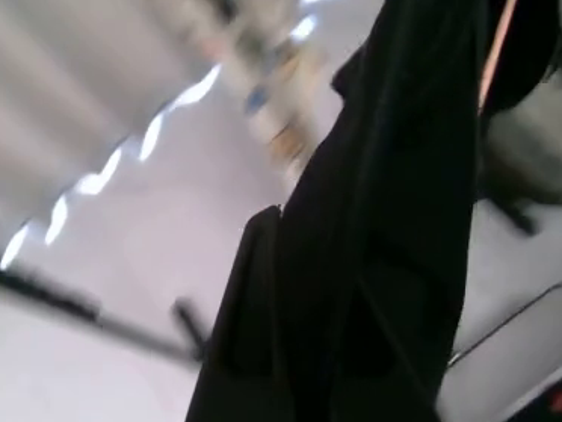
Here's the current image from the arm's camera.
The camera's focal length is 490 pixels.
Prompt: Give me the range from the camera to the point at (188, 139).
Response: 52.5 in

Prompt: Is it the case that the point at (194, 324) lies farther from the camera than the point at (528, 384)? Return a boolean.
Response: true

Prompt: Distance between the point at (478, 242) and the point at (188, 139) please
Response: 30.0 in

Prompt: Compare the point at (478, 366) with the point at (478, 242): which one is closer to the camera?
Response: the point at (478, 366)

Prompt: Depth to the point at (481, 271), please.
Response: 40.8 in

Prompt: How distant is the point at (528, 384) from the point at (481, 271)?
Response: 13.4 in

Prompt: how far away is the point at (497, 363) from the camera in this shot
Response: 29.4 in

Prompt: How far from the point at (478, 366) is the point at (497, 363)?
Response: 1.1 in

